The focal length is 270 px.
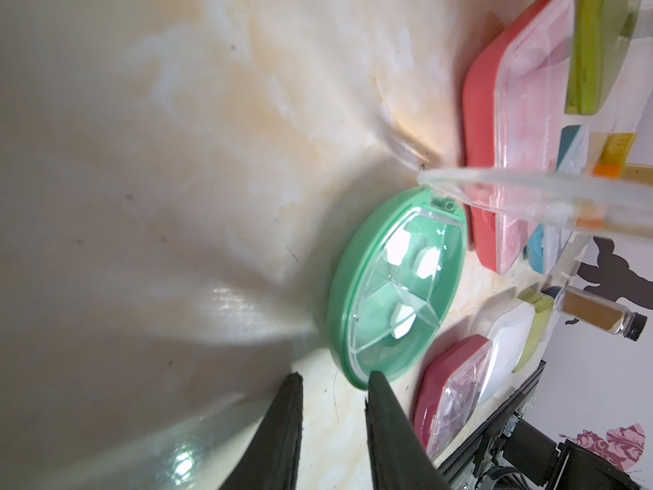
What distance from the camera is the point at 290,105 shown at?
66 mm

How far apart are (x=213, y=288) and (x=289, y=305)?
0.025 m

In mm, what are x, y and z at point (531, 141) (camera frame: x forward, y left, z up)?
(123, -94, 44)

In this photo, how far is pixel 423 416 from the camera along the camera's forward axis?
16.3 cm

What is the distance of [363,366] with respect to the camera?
0.333ft

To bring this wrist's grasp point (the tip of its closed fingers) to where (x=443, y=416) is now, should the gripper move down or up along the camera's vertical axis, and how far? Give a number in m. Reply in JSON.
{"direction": "down", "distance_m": 0.048}

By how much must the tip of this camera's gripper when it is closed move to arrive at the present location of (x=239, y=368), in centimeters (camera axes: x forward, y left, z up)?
(-1.6, 2.6, 1.5)

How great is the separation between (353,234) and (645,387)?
0.890 meters

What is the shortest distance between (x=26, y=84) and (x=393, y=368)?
0.406 ft

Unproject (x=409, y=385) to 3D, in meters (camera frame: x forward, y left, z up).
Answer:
(0.160, -0.048, -0.076)

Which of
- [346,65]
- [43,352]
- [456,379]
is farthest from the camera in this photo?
[456,379]

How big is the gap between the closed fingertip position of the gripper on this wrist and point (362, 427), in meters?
0.060

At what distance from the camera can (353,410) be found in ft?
0.425

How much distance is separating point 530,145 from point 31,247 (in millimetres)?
169

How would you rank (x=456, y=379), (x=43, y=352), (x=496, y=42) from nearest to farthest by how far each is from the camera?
1. (x=43, y=352)
2. (x=496, y=42)
3. (x=456, y=379)

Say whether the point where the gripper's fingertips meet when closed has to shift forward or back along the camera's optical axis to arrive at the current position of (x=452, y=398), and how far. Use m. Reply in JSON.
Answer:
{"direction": "forward", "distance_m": 0.071}

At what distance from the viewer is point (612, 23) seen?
154 mm

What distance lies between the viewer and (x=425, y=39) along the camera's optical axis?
8.8 centimetres

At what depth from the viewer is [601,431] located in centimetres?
64.1

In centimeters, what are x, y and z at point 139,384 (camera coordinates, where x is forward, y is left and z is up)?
(6.4, 4.3, -3.0)

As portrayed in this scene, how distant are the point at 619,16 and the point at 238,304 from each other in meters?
0.259

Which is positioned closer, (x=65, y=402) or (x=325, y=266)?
(x=65, y=402)

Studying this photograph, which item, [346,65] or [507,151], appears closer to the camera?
[346,65]

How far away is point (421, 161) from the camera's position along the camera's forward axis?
0.105m

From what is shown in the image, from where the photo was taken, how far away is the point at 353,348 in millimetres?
94

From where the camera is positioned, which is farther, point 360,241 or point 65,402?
point 360,241

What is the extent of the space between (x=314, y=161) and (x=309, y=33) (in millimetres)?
28
